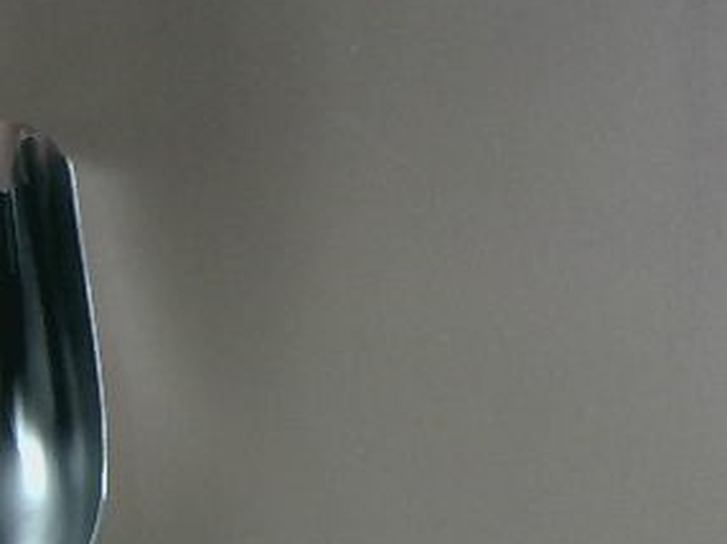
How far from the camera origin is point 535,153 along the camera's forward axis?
331 mm

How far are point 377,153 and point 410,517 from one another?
0.10m

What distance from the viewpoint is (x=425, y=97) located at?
0.33m

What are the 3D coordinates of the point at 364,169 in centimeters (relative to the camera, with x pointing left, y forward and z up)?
(-0.1, 33.4, 2.9)

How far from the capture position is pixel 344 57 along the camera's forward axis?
0.33 m

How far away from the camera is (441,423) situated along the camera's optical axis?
1.091ft

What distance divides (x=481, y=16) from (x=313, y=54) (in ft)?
0.16

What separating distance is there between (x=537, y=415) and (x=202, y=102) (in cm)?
12.8

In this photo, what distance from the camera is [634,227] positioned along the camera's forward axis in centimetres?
33.0

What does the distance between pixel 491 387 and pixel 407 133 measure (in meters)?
0.08

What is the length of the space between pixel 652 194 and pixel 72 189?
0.16 m

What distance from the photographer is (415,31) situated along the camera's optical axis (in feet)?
1.09

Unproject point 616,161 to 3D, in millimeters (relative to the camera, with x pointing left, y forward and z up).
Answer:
(-72, 330, 32)

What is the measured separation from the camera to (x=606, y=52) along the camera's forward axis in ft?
1.08

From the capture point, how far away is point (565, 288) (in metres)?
0.33

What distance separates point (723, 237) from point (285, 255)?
124 millimetres

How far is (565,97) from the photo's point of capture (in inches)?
13.02

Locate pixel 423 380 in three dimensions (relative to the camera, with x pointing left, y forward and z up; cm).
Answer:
(-1.7, 33.3, -3.1)
